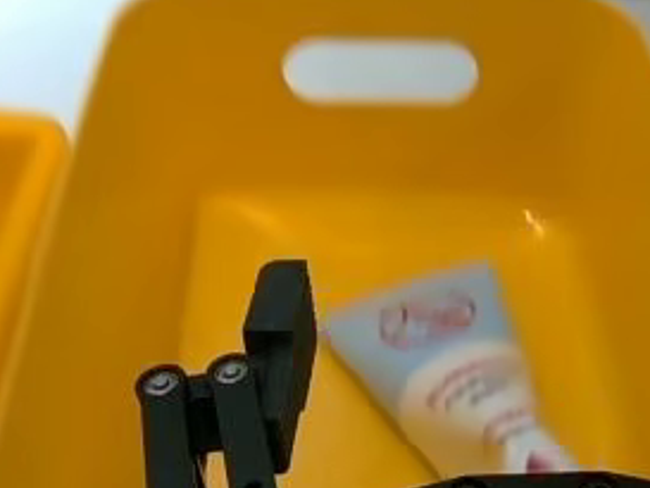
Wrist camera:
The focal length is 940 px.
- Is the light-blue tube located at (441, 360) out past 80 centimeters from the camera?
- No.
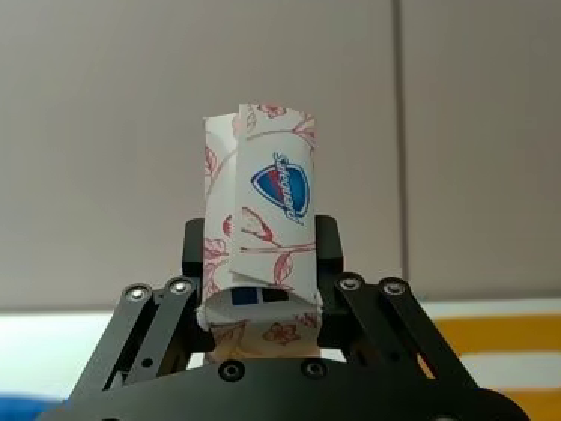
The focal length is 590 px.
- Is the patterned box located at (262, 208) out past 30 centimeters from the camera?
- No.
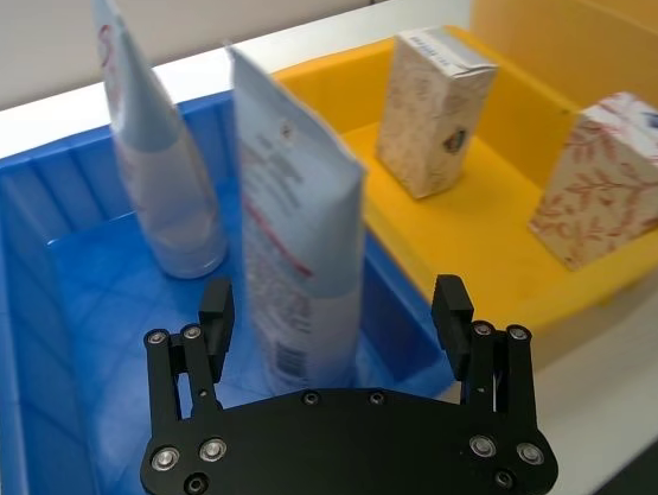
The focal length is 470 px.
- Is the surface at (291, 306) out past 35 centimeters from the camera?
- No.
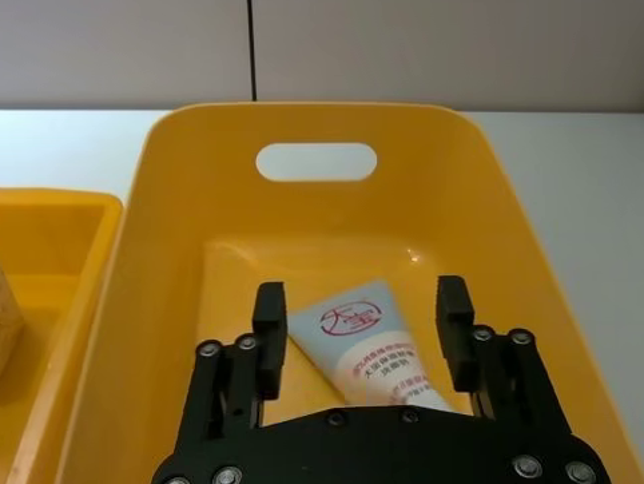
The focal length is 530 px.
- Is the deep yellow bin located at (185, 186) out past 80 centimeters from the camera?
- No.
